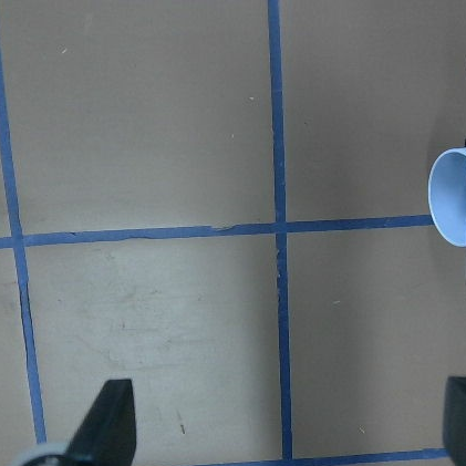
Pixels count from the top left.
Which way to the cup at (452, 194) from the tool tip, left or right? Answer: Right.
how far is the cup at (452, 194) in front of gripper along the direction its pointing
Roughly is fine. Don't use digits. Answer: Thirty-one centimetres.
